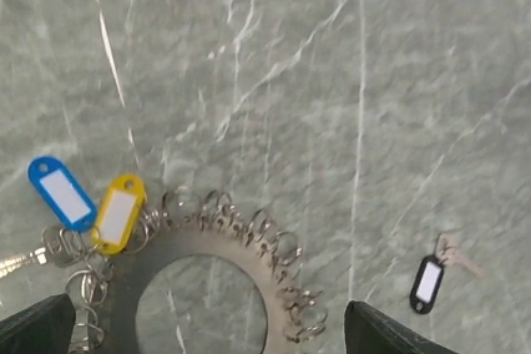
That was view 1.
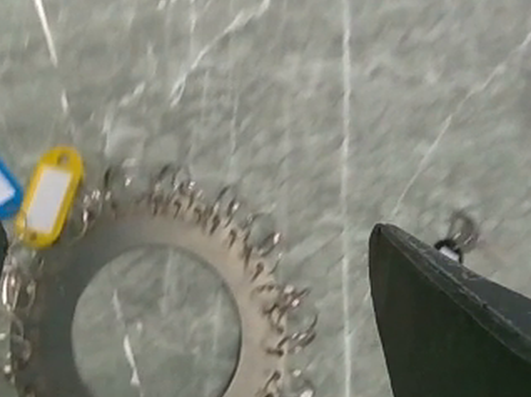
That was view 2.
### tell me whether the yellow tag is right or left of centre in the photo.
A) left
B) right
A

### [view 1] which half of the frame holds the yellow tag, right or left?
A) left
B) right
A

